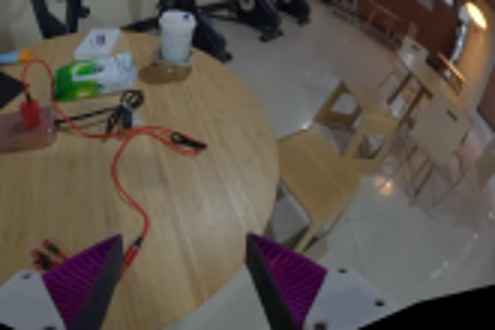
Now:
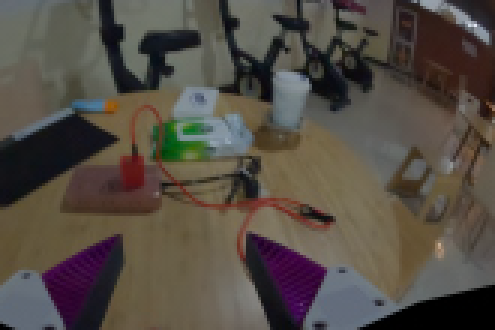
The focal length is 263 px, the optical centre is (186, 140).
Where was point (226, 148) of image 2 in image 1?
[114, 85]
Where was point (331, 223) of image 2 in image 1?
[202, 149]
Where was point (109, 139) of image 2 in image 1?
[20, 87]
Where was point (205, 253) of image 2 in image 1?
[86, 176]
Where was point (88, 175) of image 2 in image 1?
[0, 122]
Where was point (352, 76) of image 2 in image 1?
[288, 9]
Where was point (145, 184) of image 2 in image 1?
[41, 123]
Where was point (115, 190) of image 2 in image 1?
[19, 131]
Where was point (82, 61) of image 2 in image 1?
[9, 10]
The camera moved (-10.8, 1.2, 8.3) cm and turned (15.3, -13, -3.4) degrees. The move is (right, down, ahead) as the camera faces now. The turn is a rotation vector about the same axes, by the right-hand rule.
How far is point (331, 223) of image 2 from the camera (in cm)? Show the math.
Same point in image 1: (202, 149)
Lens distortion: too large to triangulate
Estimated depth ≈ 37.5 cm
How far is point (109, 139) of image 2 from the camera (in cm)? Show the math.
Same point in image 1: (20, 87)
Lens distortion: too large to triangulate
Estimated depth ≈ 59.8 cm
